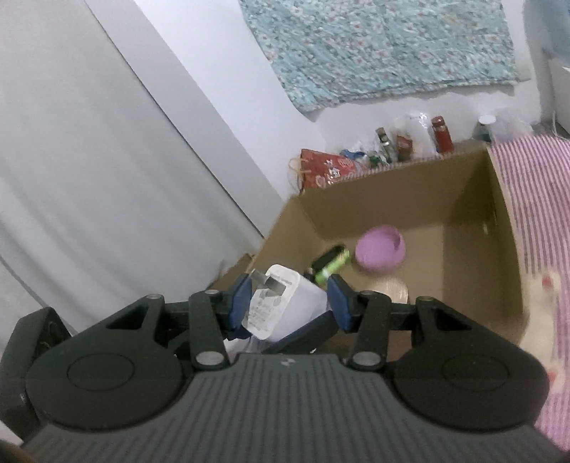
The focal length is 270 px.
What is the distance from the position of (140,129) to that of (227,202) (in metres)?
0.586

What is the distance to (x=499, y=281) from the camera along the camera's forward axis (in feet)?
0.797

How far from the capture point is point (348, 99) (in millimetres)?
1330

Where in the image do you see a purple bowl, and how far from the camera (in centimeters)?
[380, 253], 39.2 centimeters

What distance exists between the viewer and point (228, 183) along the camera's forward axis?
1295mm

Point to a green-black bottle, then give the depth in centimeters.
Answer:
(330, 265), 41.9 centimeters

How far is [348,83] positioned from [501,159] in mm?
1096

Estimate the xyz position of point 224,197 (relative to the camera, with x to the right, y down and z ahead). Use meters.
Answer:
(-0.337, -0.117, 1.373)

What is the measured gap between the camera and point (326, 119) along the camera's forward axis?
4.845 feet

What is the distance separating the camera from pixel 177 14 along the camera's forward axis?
0.848m

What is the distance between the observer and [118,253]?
95.5 cm

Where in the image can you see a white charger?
(285, 306)

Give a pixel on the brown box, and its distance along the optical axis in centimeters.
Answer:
(473, 227), 31.8 centimeters

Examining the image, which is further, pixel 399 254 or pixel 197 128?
pixel 197 128

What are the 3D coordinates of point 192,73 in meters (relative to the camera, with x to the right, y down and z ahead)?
(-0.394, -0.600, 0.925)

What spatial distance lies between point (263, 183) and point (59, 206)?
3.003ft

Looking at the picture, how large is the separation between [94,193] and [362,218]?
3.411ft

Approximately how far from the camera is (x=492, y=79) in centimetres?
86.5

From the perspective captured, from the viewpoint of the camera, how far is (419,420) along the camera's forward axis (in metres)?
0.036

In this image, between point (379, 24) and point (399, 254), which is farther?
point (379, 24)

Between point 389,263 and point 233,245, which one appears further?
point 233,245
